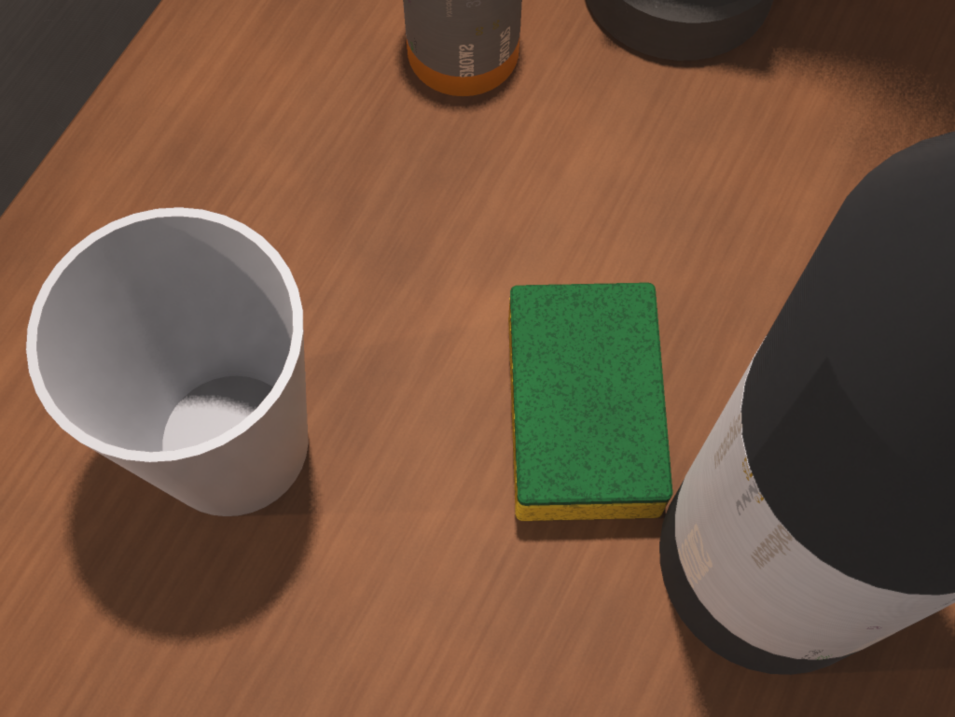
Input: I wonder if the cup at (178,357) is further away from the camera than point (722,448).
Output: yes
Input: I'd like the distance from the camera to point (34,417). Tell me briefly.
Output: About 490mm.
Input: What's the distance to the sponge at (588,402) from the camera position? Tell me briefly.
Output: Approximately 462mm.
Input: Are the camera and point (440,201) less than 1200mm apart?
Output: yes
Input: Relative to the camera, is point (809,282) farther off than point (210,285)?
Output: no
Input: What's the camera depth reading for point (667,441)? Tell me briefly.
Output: About 457mm.
